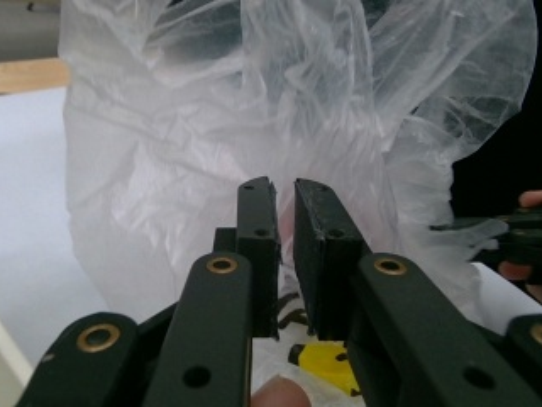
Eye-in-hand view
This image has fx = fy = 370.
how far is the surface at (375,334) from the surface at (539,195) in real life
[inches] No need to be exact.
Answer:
10 inches.
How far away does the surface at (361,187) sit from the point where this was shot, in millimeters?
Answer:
139 millimeters.
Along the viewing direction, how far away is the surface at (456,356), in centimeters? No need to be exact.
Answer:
5 centimeters.
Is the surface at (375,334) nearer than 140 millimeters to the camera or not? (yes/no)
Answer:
Yes.
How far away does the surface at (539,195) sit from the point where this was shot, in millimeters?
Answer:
269 millimeters.
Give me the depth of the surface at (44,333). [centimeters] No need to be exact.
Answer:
19 centimeters.
